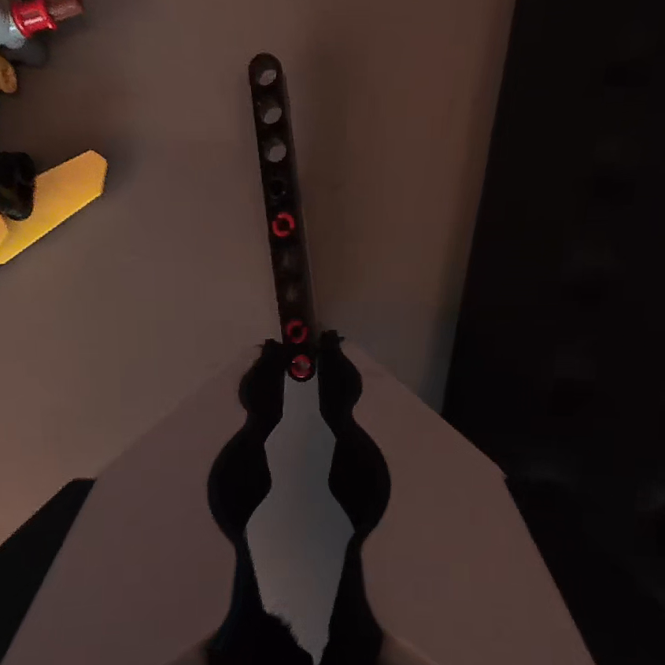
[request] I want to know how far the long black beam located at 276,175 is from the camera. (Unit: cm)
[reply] 14.8
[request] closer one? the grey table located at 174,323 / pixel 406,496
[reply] pixel 406,496
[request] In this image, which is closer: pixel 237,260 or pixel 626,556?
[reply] pixel 626,556
